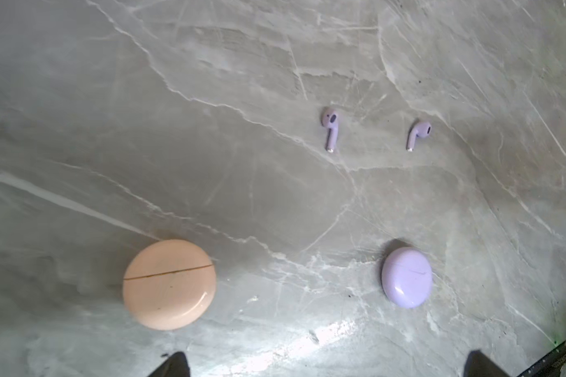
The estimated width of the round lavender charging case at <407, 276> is 5 cm.
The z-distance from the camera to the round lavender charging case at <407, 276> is 24 cm.
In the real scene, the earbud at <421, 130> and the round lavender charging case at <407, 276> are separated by 13 cm, point to point.
